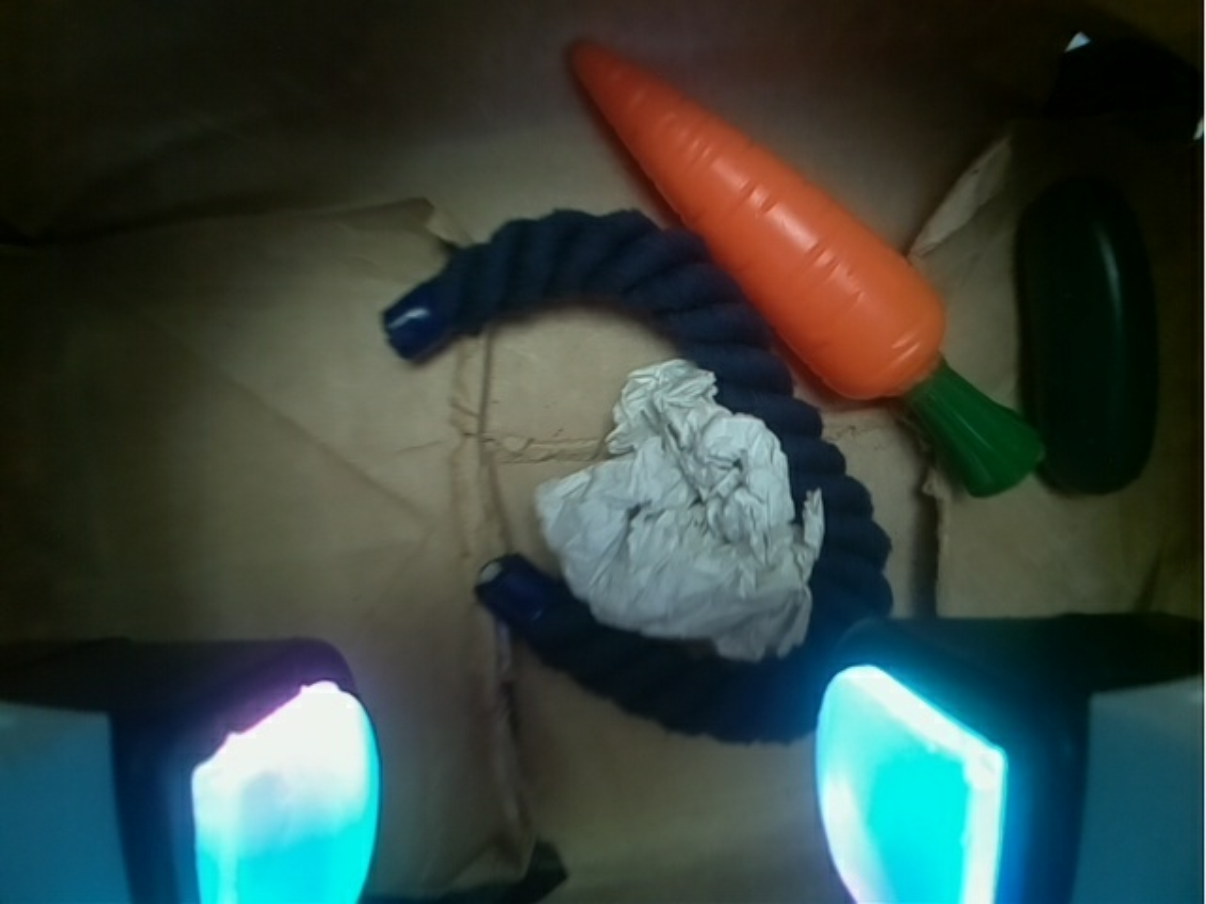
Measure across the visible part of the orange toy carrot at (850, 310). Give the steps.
Real size ≈ 13.2 cm
Edge pixels: (580, 41), (1019, 479)
Size in pixels = √((1019 - 580)² + (479 - 41)²) = 620 px
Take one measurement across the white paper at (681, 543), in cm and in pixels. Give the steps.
Real size ≈ 4.7 cm
Edge pixels: (605, 622), (778, 443)
Size in pixels = √((778 - 605)² + (622 - 443)²) = 249 px
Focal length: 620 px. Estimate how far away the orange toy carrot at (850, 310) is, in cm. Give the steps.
Distance = focal length · real size / size in pixels = 620 · 13.2 / 620 = 13.2 cm
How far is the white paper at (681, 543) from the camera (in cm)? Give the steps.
Distance = focal length · real size / size in pixels = 620 · 4.7 / 249 = 11.7 cm
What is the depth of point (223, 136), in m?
0.129
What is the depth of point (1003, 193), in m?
0.138
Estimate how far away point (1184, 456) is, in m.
0.141
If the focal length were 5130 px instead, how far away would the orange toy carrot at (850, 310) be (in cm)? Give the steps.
Distance = focal length · real size / size in pixels = 5130 · 13.2 / 620 = 109.2 cm
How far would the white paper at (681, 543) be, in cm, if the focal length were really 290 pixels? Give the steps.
Distance = focal length · real size / size in pixels = 290 · 4.7 / 249 = 5.5 cm
